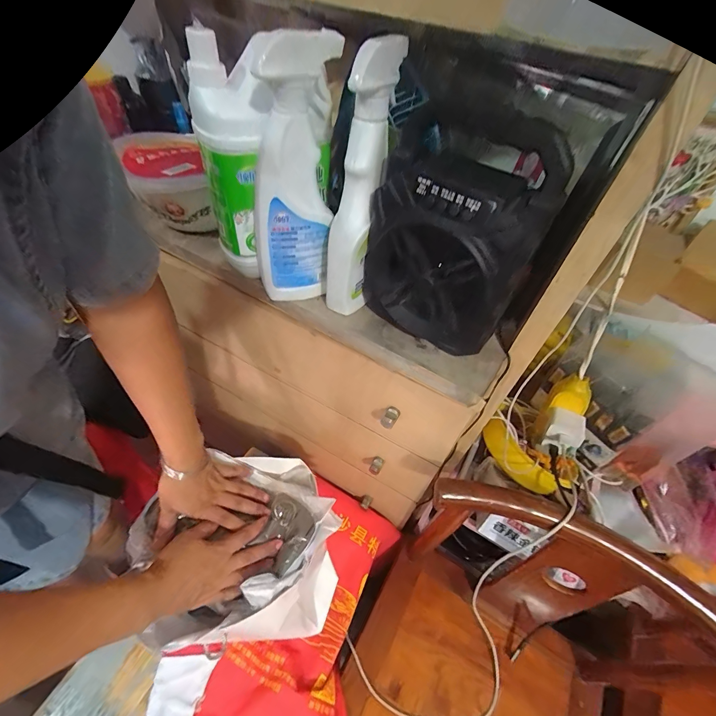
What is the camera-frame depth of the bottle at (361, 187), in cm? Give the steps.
Edge pixels: (382, 35), (335, 312)
Real size across the line of sight ≈ 30.4 cm
Size in pixels = sqrt((382 - 335)^2 + (312 - 35)^2) = 281 px
Focal length ≈ 340 px
Depth = focal length * real size / size in pixels = 340 * 30.4 / 281 = 36.8 cm
